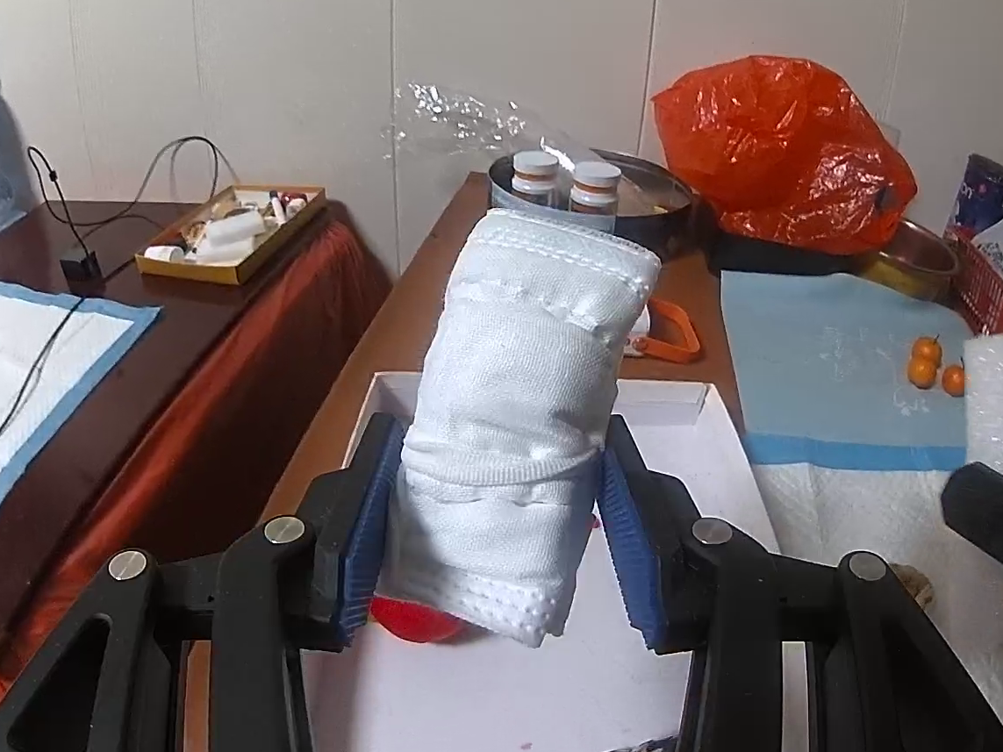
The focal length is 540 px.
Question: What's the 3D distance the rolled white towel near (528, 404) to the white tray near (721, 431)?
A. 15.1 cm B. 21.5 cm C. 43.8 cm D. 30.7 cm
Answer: D. 30.7 cm

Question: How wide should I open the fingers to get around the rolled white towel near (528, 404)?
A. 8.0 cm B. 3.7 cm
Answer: B. 3.7 cm

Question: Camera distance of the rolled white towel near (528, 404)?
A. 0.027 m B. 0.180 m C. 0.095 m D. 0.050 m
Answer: C. 0.095 m

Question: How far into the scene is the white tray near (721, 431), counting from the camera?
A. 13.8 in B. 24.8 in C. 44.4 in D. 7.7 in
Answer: A. 13.8 in

